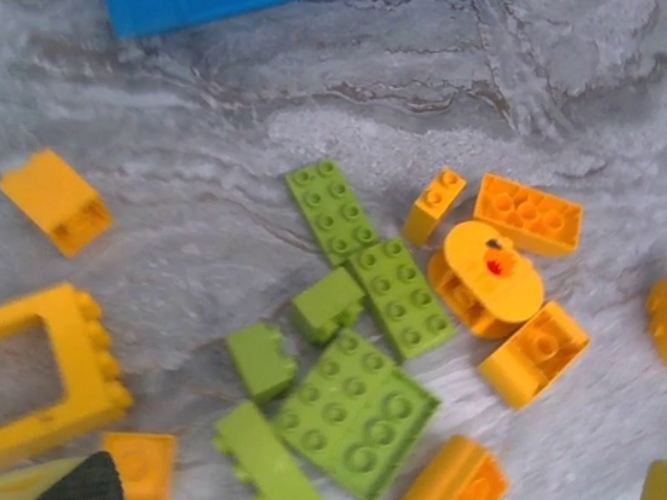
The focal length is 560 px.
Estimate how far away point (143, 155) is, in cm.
32.9
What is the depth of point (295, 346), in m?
0.300
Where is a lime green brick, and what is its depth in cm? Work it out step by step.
Location: (285, 493)
Opposite edges: (253, 485), (292, 458)
Apparent size = √((292 − 253)² + (485 − 458)²) = 47 px
True size ≈ 2.0 cm
Distance = focal length × true size / apparent size = 560 × 2.0 / 47 = 23.8 cm
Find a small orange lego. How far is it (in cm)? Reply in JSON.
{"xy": [143, 456], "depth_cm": 25.6}
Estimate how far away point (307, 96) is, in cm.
36.4
